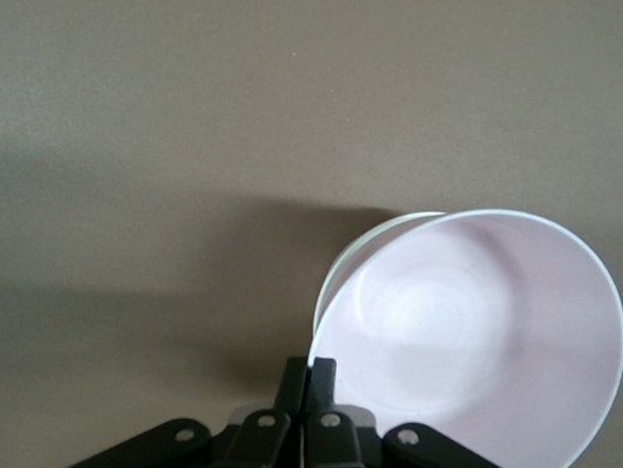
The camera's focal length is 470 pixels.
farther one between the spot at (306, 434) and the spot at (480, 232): spot at (480, 232)
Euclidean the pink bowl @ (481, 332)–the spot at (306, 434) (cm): 12.2
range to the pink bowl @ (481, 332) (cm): 21.0
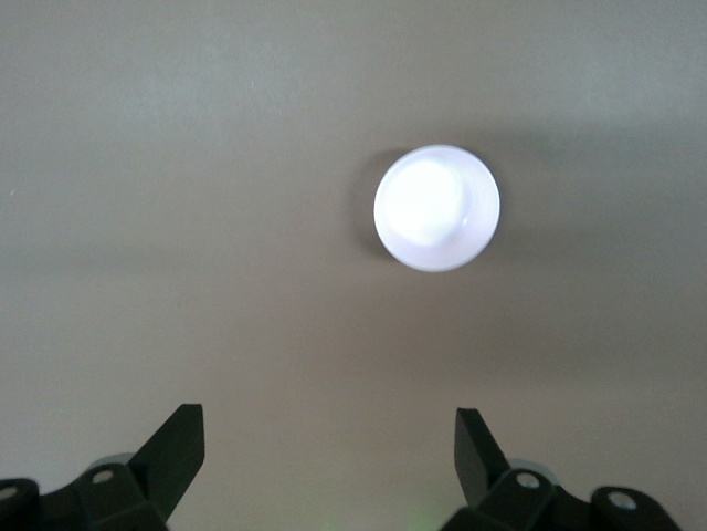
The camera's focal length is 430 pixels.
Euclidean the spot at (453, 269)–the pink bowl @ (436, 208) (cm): 7.3
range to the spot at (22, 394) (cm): 52.6
